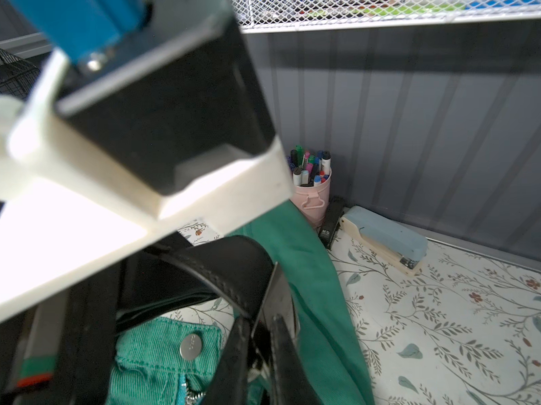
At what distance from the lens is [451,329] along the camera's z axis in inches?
13.71

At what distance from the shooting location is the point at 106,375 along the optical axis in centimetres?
6.6

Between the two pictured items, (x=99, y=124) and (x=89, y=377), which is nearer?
(x=99, y=124)

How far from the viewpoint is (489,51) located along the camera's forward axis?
29.1cm

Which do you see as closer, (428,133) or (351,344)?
(351,344)

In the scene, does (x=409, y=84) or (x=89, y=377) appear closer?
(x=89, y=377)

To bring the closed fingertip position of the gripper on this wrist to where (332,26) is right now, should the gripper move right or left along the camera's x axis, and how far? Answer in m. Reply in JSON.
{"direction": "right", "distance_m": 0.068}

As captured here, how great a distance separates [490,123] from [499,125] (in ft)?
0.036

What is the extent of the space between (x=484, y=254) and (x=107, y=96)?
1.892 feet

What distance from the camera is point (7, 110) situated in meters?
0.043

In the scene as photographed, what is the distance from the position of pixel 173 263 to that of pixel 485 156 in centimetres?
46.5

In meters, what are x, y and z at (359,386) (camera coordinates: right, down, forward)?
(0.113, 0.220, 0.299)

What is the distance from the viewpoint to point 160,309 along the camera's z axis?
12.9 cm

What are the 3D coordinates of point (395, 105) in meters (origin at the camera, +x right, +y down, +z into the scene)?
(0.202, -0.148, 0.376)

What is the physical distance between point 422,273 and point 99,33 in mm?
494

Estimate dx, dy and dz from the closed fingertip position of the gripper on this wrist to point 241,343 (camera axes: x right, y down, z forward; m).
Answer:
(-0.006, -0.006, -0.022)

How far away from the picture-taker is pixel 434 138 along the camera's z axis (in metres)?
0.378

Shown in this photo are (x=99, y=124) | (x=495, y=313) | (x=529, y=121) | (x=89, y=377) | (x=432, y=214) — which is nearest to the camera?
(x=99, y=124)

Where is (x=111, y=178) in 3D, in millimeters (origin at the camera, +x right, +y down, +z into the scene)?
(-30, -4, 41)

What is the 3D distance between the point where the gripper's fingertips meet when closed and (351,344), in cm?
29.6

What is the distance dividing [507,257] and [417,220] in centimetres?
14.2

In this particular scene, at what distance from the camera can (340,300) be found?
1.210 ft

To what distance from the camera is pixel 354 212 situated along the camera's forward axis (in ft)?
1.500

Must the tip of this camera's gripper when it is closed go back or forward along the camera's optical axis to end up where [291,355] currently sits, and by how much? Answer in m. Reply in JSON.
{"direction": "back", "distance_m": 0.024}

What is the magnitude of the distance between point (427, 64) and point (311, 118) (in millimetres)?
194

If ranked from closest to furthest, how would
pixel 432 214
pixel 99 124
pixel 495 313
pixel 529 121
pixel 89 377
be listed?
pixel 99 124 < pixel 89 377 < pixel 529 121 < pixel 495 313 < pixel 432 214

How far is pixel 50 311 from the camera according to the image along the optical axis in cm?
6.3
